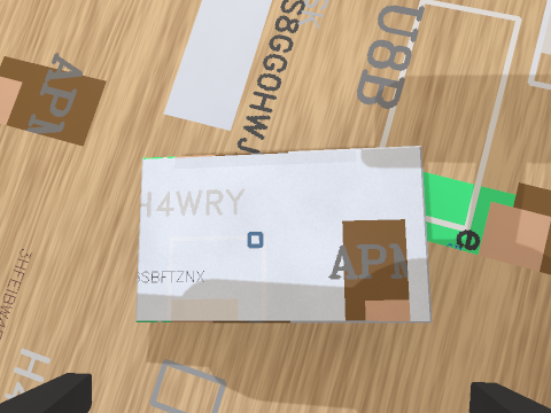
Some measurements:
the point at column 381, row 326 distance from the box seen at column 285, row 238:
2.5 inches
distance camera to the box seen at column 285, row 238:
6.8 inches
measured distance the point at column 217, row 287 to the point at column 2, row 34:
7.5 inches
distance camera to the point at column 397, row 395:
7.7 inches
viewer distance to the point at column 381, row 326:
7.9 inches
the point at column 2, row 34 depth (from camera):
9.8 inches
